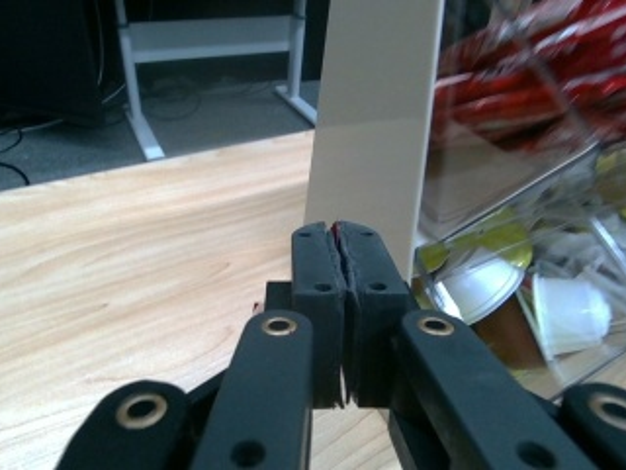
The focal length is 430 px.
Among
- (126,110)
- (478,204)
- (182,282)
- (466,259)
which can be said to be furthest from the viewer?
(126,110)

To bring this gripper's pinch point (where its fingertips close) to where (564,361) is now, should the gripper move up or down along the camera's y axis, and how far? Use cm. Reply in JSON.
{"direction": "down", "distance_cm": 6.1}

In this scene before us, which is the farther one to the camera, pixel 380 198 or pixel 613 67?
pixel 380 198

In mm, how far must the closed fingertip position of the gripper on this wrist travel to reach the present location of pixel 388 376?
41

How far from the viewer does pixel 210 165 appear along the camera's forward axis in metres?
0.454

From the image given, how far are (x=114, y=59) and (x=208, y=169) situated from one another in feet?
5.252

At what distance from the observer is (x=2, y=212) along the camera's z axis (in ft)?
1.177

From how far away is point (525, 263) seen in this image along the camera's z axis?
0.871ft

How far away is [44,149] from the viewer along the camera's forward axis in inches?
61.02

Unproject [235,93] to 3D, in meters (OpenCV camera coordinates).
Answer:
(-0.388, -0.707, 2.100)

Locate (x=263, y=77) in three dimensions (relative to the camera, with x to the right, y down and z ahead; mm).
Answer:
(-266, -831, 2230)

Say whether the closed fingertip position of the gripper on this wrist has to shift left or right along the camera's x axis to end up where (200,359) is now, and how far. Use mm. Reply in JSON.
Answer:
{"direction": "left", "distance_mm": 79}

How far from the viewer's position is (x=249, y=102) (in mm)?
2045

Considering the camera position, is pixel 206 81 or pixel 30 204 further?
pixel 206 81

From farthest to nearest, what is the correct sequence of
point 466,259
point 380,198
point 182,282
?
point 182,282, point 466,259, point 380,198

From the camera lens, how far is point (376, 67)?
0.620 feet

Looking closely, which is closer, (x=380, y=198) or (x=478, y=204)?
(x=478, y=204)

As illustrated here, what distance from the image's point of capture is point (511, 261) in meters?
0.256

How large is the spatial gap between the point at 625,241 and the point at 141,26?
1746 millimetres

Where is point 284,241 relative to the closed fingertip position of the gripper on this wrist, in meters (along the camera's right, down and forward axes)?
(-0.029, -0.001, 0.264)

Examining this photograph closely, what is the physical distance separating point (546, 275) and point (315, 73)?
7.197ft

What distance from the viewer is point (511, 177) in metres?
0.169

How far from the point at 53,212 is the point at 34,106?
1.449 m

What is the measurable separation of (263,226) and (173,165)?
0.134m

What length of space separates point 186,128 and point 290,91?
54.9 centimetres

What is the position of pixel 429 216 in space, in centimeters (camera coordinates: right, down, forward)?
(5.4, -0.9, 20.3)

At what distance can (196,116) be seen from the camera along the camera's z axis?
188.4cm
